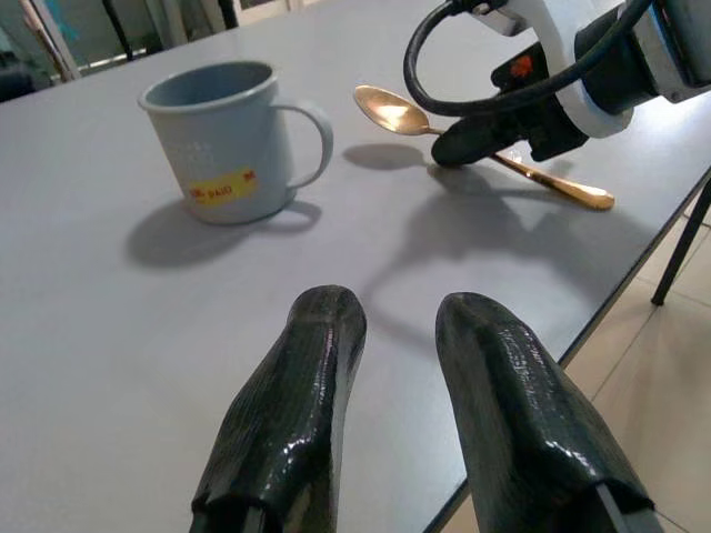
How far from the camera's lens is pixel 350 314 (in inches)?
3.46

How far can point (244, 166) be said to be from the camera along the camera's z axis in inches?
10.28

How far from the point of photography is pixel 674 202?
0.25 m

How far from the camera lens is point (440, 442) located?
165 millimetres

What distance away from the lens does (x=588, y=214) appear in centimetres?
25.5

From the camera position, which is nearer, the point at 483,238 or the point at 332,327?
the point at 332,327

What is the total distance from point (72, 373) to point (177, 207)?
0.14m

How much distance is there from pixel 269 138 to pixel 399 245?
9.8 centimetres

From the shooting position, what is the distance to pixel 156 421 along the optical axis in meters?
0.18

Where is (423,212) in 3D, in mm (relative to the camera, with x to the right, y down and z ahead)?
(39, -33, 274)

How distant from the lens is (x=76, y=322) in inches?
9.19

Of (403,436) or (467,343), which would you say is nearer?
(467,343)

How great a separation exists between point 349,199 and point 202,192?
0.09m

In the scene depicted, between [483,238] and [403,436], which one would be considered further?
[483,238]

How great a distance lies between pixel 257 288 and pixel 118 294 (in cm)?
7.9

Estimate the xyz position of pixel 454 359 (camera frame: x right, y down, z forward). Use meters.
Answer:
(0.019, 0.019, 0.091)

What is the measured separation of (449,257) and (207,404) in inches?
5.45

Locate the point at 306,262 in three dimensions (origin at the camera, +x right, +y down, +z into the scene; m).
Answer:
(-0.029, -0.002, 0.250)

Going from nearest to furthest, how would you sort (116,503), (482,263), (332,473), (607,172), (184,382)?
1. (332,473)
2. (116,503)
3. (184,382)
4. (482,263)
5. (607,172)

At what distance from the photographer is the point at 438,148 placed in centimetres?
30.0

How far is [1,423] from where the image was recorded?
0.19 meters

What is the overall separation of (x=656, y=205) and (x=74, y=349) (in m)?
0.32

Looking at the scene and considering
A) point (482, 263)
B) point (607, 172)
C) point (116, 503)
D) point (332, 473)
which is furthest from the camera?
point (607, 172)
